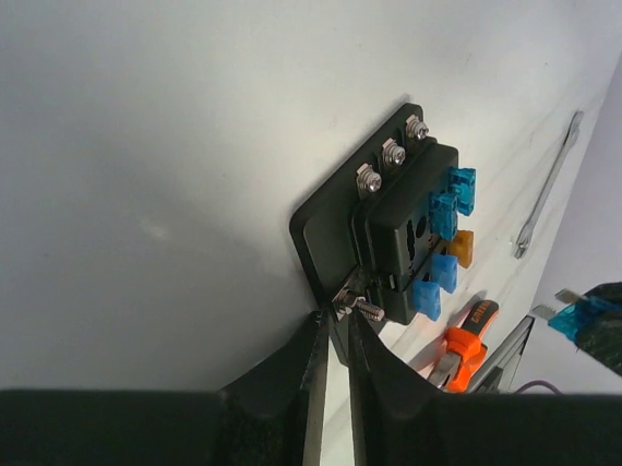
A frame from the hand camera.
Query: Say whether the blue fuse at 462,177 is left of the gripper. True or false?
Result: false
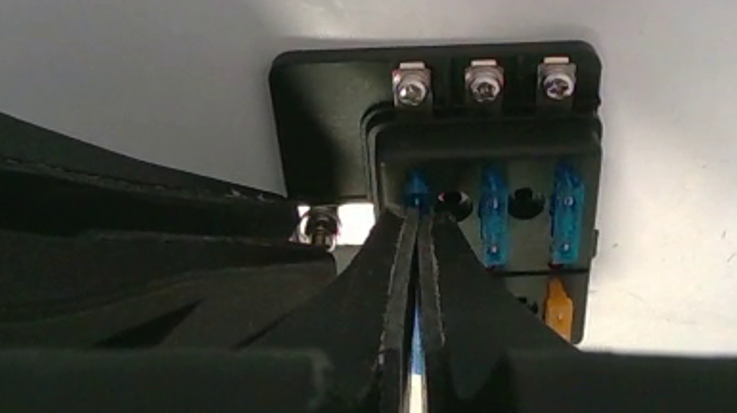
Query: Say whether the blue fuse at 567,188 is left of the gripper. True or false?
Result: false
